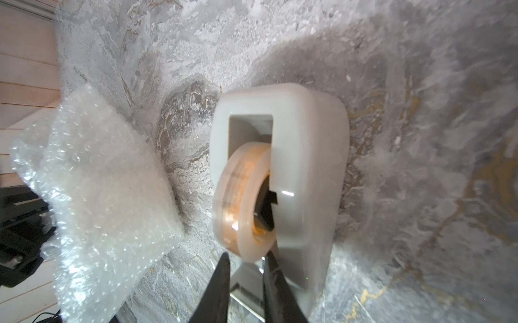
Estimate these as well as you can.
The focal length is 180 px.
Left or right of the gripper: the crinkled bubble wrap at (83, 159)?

left

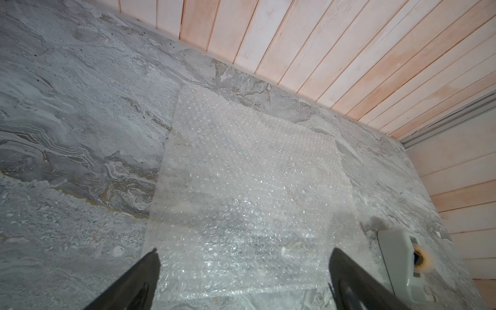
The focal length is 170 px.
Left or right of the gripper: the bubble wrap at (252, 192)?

right

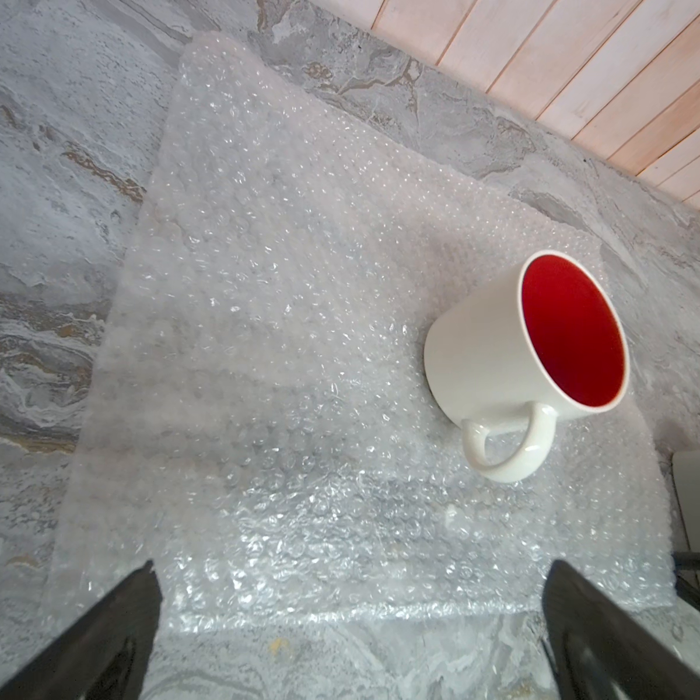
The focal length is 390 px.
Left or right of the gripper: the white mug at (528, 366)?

right

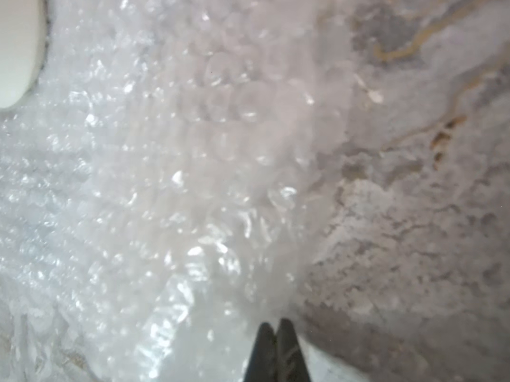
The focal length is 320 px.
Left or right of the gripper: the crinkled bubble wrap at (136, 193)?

left

